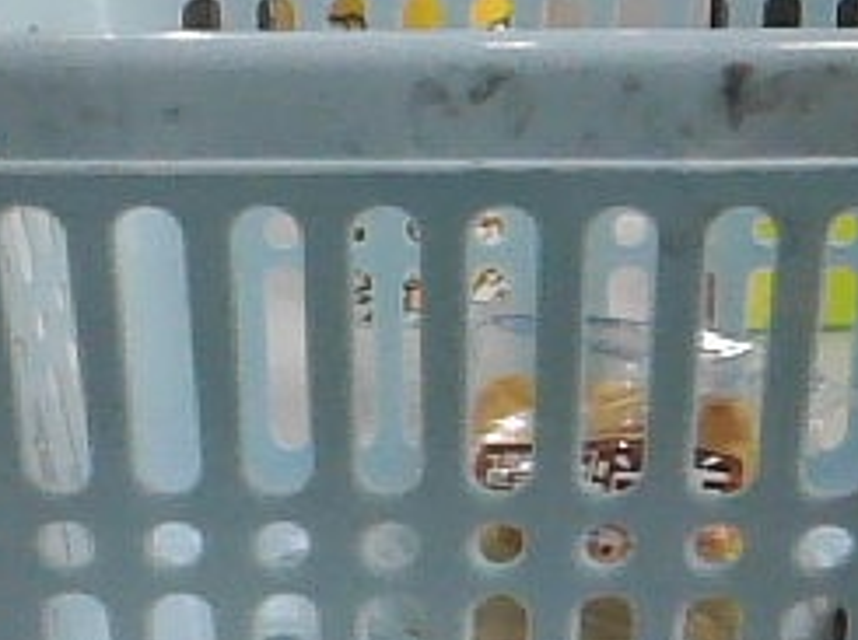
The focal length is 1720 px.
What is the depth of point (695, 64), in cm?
24.3
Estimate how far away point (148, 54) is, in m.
0.25
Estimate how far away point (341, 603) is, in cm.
30.8
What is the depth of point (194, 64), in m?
0.24
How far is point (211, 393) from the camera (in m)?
0.29
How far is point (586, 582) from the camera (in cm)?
30.5
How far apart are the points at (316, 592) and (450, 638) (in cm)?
2.6
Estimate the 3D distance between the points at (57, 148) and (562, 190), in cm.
7.8
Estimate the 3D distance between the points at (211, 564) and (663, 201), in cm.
10.2
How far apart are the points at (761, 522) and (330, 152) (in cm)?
10.3
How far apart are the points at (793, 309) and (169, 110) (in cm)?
10.4
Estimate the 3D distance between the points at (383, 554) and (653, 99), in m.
0.10
